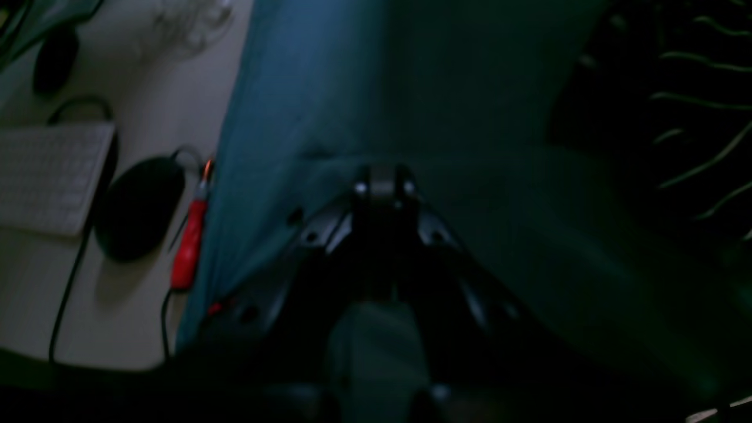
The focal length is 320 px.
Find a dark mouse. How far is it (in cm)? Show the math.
Pixel: (138, 205)
Endpoints: (115, 260), (158, 157)
Size in pixels = sqrt((158 - 115)^2 + (260 - 157)^2) = 112 px
Physical size: about 10.9 cm
Depth = focal length * physical size / size in pixels = 320 * 10.9 / 112 = 31.1 cm
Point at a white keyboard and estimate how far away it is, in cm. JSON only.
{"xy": [52, 177], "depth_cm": 35.7}
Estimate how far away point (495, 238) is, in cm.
23.4
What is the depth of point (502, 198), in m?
0.241
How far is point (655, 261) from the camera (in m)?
0.204
